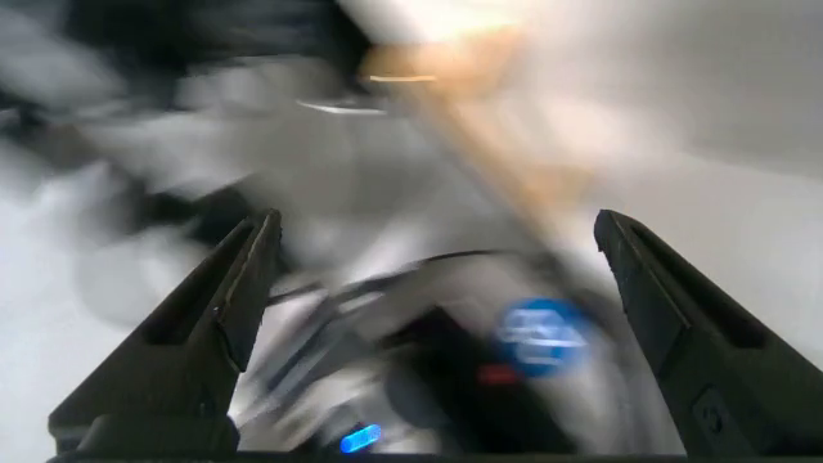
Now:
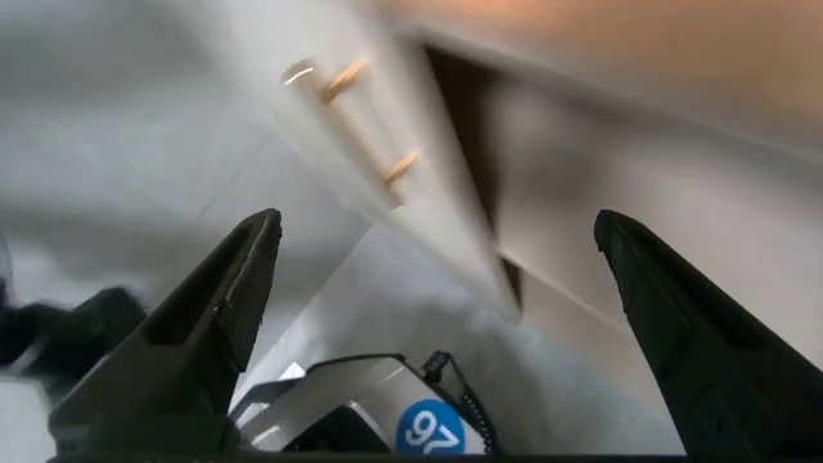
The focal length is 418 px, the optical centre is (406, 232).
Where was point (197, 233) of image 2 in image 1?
[309, 126]
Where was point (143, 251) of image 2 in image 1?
[262, 142]
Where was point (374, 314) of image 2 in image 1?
[485, 220]
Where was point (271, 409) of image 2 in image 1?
[381, 300]
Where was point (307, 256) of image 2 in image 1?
[417, 157]
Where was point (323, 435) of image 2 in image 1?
[430, 326]
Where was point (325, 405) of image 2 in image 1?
[433, 298]
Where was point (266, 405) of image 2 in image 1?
[376, 297]
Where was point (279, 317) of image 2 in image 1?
[389, 219]
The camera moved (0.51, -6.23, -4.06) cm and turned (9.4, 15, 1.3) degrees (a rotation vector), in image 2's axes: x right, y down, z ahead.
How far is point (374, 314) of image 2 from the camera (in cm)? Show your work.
In image 1: (485, 220)
Lens distortion: small
With the camera's turn undone = (485, 220) rotated by (-9.4, -15, -1.3) degrees = (375, 288)
Parallax in y = 288 - 314 = -26 px
Pixels from centre = 288 - 232 = 56 px
Depth = (focal length * move down - pixels from centre * move ahead) / parallax = (418 * (-6.23) - 56 * (-4.06)) / (-26) = (-2604.14 - (-227.36)) / (-26) = -2376.78 / (-26) = 91.4 cm
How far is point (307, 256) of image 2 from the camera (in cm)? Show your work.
In image 1: (417, 157)
Lens distortion: small
With the camera's turn undone = (417, 157) rotated by (-9.4, -15, -1.3) degrees = (305, 227)
Parallax in y = 227 - 256 = -29 px
Pixels from centre = 227 - 232 = -5 px
Depth = (focal length * move down - pixels from centre * move ahead) / parallax = (418 * (-6.23) - (-5) * (-4.06)) / (-29) = (-2604.14 - 20.3) / (-29) = -2624.44 / (-29) = 90.5 cm
